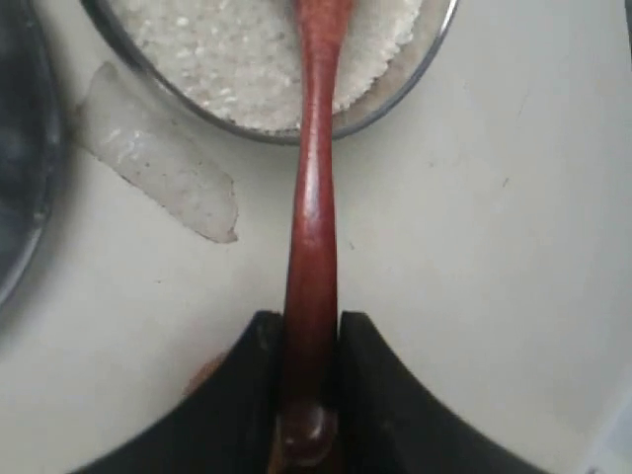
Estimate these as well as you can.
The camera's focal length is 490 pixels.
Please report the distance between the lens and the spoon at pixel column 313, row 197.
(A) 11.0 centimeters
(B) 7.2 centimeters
A
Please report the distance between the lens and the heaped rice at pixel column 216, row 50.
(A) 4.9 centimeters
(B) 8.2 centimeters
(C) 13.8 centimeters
C
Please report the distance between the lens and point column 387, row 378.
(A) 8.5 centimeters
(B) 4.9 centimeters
A
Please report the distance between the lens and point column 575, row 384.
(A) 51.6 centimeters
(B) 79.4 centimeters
A
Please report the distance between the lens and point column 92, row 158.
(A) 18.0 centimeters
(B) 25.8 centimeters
A
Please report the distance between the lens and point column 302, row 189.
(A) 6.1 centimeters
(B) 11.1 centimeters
B
